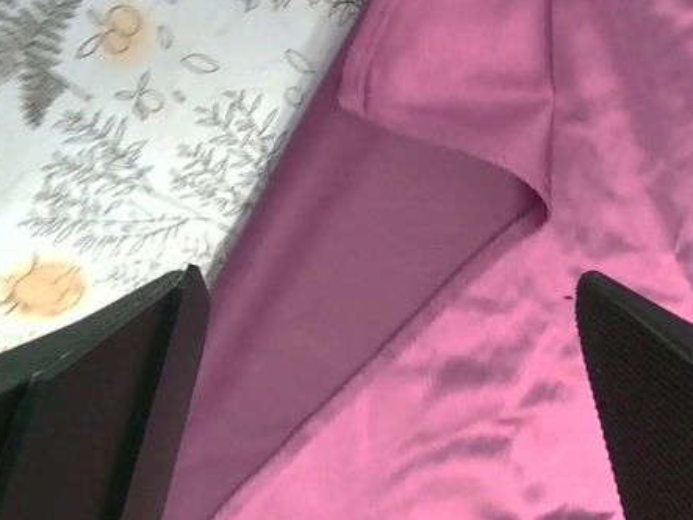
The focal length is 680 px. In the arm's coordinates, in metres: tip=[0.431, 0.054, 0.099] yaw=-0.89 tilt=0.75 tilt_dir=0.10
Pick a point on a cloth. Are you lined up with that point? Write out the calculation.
Cloth: at (657, 33)
Spot straight below the gripper: (268, 186)
Error right in the image ≈ 0.169 m
Error up in the image ≈ 0.048 m
Image right, in the arm's axes = (cos(yaw), sin(yaw)) = (cos(-0.89), sin(-0.89)) = (0.629, -0.777)
Image up, in the arm's axes = (-sin(yaw), cos(yaw)) = (0.777, 0.629)
Move = error right × image right + error up × image up = 0.169 × (0.629, -0.777) + 0.048 × (0.777, 0.629) = (0.144, -0.101) m
Goal = tip + move = (0.431, 0.054) + (0.144, -0.101) = (0.575, -0.047) m
Distance to move = √(0.144² + (-0.101)²) = 0.176 m
Lined up (within 0.02 m)? 0.176 ≥ 0.02, so no
